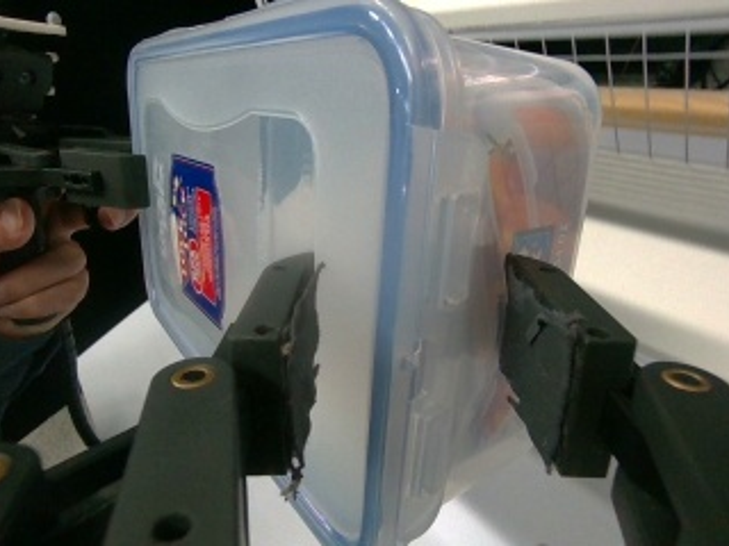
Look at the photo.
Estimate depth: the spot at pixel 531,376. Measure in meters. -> 0.089 meters.
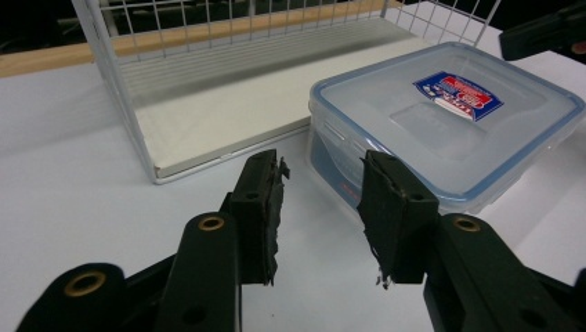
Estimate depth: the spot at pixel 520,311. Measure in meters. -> 0.048 meters.
